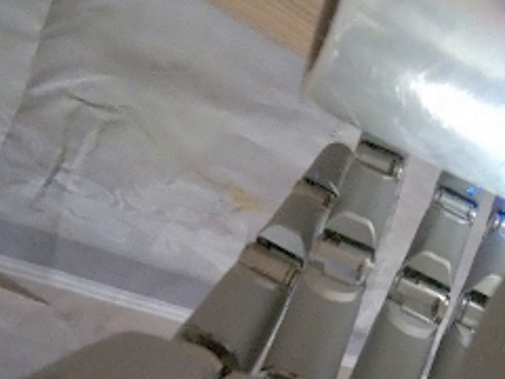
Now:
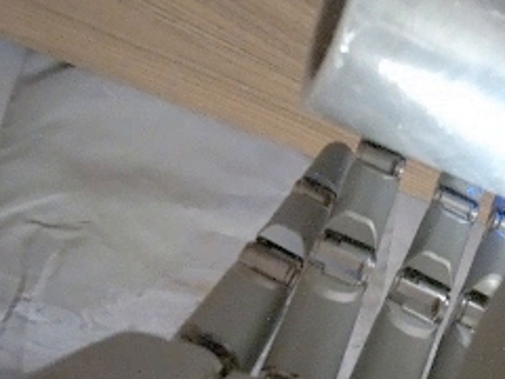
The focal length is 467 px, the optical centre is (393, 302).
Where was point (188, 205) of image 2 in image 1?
[219, 106]
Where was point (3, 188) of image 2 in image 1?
[50, 61]
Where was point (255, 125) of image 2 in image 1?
[289, 36]
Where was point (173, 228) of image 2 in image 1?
[204, 125]
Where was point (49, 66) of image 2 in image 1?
out of view
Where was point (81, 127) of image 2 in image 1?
[125, 15]
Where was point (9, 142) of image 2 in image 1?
[58, 18]
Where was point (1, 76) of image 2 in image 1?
out of view
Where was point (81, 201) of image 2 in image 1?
[121, 85]
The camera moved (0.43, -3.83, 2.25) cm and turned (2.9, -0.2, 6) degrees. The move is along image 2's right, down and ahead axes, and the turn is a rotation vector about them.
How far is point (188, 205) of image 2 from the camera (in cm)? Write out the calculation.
Match in image 1: (219, 106)
Lens distortion: small, but non-square pixels can throw off triangulation
Depth by eye ≈ 32.0 cm
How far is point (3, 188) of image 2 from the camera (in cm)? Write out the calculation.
Match in image 1: (50, 61)
Lens distortion: small, but non-square pixels can throw off triangulation
Depth by eye ≈ 27.2 cm
